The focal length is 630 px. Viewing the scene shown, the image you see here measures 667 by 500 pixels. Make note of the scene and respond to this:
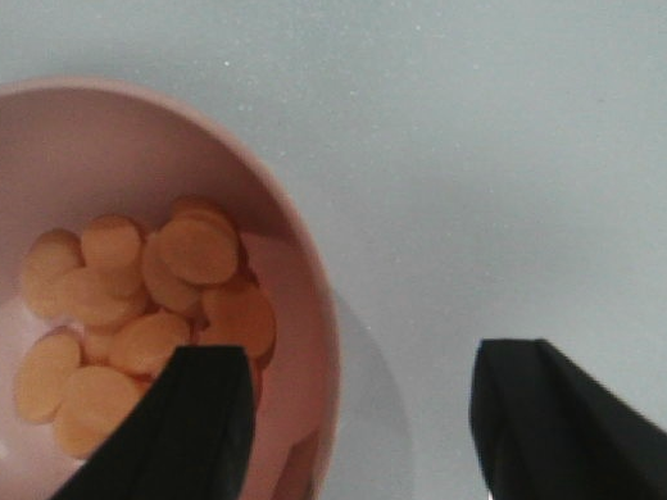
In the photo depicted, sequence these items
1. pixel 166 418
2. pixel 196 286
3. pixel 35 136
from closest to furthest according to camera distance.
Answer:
pixel 166 418 → pixel 35 136 → pixel 196 286

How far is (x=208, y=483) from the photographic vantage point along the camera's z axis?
90 mm

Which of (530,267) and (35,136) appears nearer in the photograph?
(35,136)

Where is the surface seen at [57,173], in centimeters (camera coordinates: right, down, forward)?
(-7.8, -2.2, 18.0)

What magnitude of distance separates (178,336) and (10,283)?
0.181ft

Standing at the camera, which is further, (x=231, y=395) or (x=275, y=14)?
(x=275, y=14)

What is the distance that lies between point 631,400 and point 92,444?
0.531ft

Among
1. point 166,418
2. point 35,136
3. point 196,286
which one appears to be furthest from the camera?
point 196,286

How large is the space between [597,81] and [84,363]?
0.184 m

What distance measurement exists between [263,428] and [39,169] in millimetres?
96

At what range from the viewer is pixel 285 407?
178 mm

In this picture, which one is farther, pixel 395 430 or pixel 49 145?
pixel 395 430

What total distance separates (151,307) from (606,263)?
14.1cm

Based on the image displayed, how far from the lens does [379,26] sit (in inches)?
8.16

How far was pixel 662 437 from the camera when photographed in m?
0.083

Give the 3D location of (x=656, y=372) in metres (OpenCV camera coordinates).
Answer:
(0.097, 0.037, 0.192)

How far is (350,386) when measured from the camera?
0.670 feet

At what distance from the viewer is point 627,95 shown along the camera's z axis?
0.197 m

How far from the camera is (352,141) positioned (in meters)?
0.206

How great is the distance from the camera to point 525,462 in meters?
0.094

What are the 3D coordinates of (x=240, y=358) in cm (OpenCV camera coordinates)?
(-1.6, 1.8, 10.9)

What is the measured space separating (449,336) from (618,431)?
117mm

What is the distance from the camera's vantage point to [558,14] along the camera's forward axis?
20.1cm
